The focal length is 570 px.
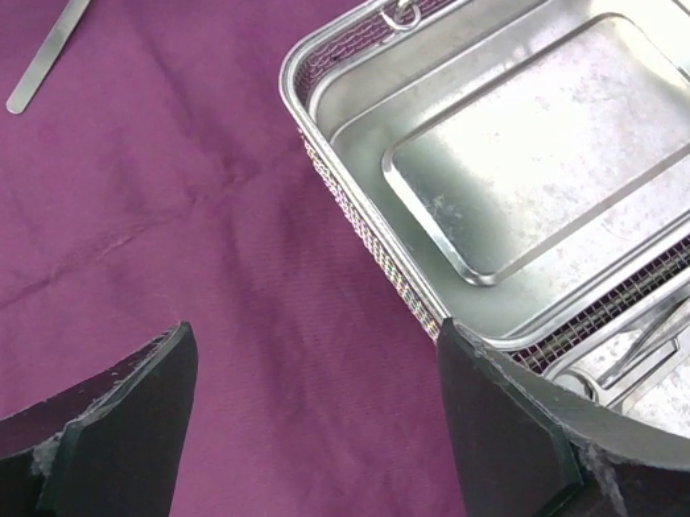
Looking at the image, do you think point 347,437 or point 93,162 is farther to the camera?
point 93,162

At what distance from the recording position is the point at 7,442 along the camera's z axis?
7.3 centimetres

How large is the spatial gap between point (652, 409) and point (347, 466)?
14.8 cm

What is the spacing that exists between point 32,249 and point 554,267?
0.915 feet

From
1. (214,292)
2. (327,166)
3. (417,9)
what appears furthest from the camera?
(214,292)

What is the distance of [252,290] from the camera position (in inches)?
11.69

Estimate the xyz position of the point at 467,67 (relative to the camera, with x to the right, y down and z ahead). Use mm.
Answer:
(70, -109, 330)

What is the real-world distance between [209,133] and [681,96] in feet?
0.870

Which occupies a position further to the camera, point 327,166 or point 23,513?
point 327,166

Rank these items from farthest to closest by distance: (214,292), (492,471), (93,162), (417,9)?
(93,162), (214,292), (417,9), (492,471)

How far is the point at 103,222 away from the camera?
12.14 inches

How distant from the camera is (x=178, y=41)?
13.48 inches

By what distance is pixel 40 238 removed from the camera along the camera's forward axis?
0.306 metres

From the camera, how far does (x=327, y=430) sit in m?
0.277

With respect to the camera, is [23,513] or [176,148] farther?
[176,148]

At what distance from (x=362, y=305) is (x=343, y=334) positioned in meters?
0.018

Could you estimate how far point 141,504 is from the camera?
101 mm

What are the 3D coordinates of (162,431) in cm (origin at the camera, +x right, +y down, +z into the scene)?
(-3.7, 3.6, 11.5)

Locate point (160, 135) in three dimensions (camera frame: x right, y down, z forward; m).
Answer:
(-0.106, -0.071, 0.324)

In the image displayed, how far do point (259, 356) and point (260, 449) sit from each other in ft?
0.148

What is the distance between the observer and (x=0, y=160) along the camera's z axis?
1.049ft

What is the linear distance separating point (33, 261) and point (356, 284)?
0.576 feet

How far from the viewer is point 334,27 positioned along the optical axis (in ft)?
0.865
